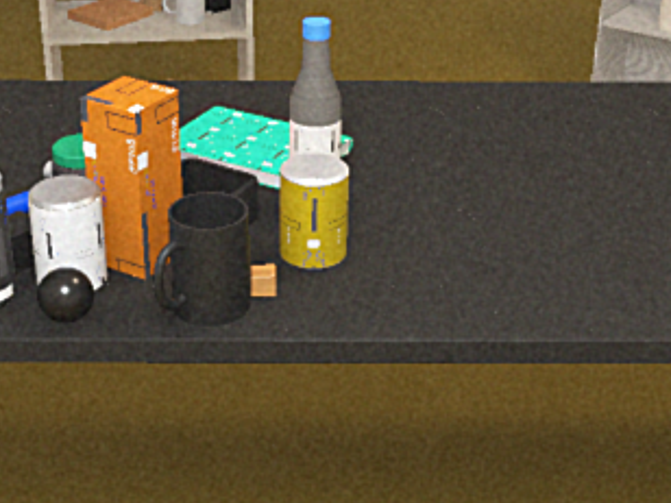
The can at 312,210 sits 1.24 m from the camera.
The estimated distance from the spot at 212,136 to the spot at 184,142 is 0.04 m.
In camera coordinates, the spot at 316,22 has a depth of 1.29 m.
